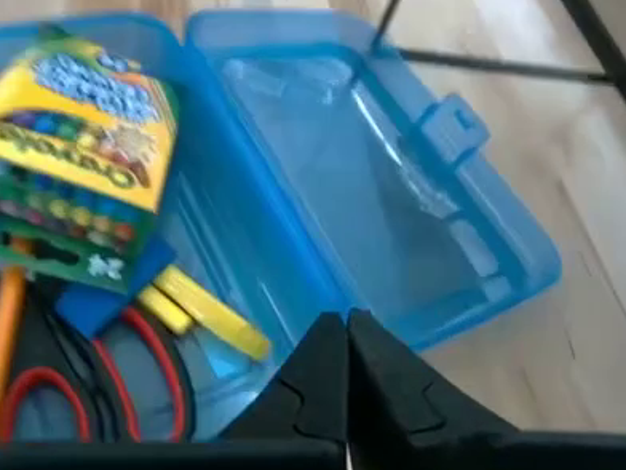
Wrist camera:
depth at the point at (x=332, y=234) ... 272 millimetres.
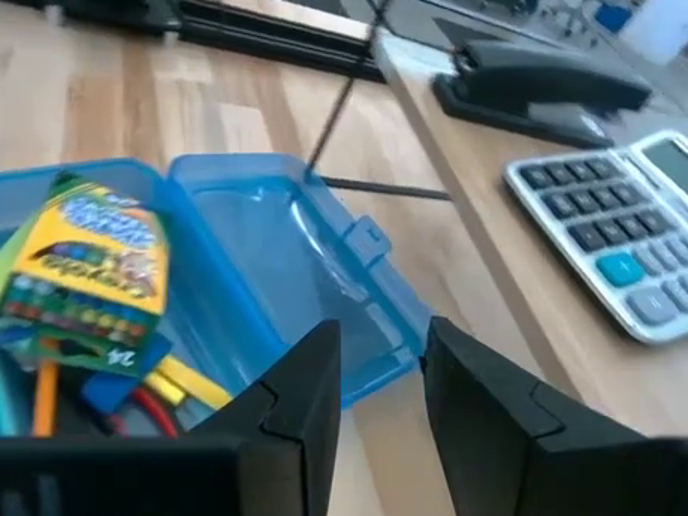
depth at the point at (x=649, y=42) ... 4674 millimetres.
